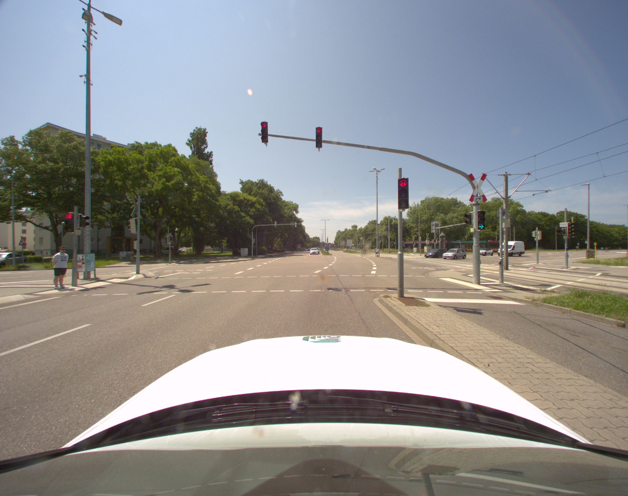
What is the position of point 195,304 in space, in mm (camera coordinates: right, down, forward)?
(-3436, 1581, 6554)

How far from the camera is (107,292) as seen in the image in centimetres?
885

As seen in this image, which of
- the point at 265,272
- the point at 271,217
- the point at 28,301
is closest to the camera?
the point at 28,301

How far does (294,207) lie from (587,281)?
7125 cm

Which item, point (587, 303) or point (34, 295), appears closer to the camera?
point (587, 303)

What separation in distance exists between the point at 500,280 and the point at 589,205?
2735 centimetres

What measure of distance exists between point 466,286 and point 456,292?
6.37 ft

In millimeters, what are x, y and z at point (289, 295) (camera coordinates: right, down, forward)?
(-931, 1523, 7481)

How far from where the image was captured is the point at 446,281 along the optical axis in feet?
35.5

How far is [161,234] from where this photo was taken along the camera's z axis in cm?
3731

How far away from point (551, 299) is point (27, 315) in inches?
538

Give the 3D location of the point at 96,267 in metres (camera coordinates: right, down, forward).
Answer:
(-11.93, 1.12, 12.61)

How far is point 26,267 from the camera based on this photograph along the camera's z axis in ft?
69.6

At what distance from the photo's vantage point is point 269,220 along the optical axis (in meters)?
43.0

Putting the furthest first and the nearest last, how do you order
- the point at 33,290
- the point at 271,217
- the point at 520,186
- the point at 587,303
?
the point at 271,217
the point at 520,186
the point at 33,290
the point at 587,303

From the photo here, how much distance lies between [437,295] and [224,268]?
15.7m

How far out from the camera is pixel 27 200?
2779cm

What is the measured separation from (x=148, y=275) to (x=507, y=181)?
988 inches

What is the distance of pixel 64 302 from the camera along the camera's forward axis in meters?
7.20

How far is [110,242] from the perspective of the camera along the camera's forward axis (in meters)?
47.1

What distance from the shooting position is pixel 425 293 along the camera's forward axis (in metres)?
7.89

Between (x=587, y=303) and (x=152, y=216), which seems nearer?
(x=587, y=303)

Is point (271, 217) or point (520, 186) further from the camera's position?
point (271, 217)
